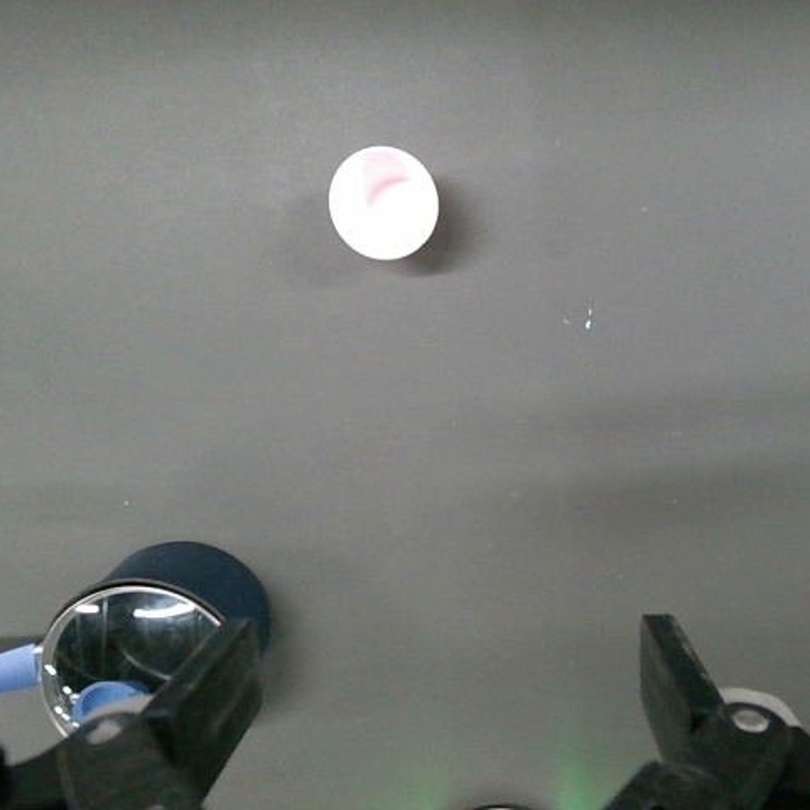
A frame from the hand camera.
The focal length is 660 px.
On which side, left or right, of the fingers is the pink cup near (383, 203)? left
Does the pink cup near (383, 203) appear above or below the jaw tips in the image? above
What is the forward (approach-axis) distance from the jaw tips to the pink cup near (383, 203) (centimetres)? 35.6
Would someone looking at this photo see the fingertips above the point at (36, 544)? no
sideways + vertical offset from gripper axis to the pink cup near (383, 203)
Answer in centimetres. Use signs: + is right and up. -7.5, 19.2
